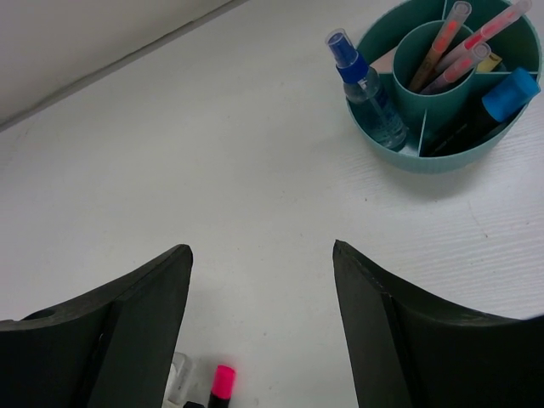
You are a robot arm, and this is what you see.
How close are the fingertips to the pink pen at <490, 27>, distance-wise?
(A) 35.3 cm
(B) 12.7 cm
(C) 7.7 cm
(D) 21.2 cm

D

